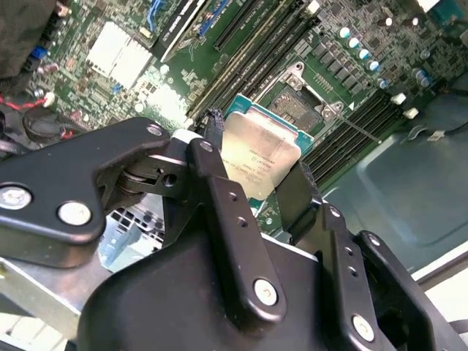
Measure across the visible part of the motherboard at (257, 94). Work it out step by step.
Actual size ~ 39.1 cm
Endpoints: (32, 94), (436, 94)
Size in pixels = 436 - 32 = 404 px
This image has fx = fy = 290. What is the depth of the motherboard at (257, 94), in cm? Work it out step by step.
Distance from the camera = focal length * actual size / size in pixels = 290 * 39.1 / 404 = 28.1 cm
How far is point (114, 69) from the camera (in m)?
0.26
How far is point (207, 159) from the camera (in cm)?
10.6
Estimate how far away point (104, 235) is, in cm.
30.8
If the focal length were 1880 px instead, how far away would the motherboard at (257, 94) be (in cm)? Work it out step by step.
Distance from the camera = focal length * actual size / size in pixels = 1880 * 39.1 / 404 = 182.0 cm
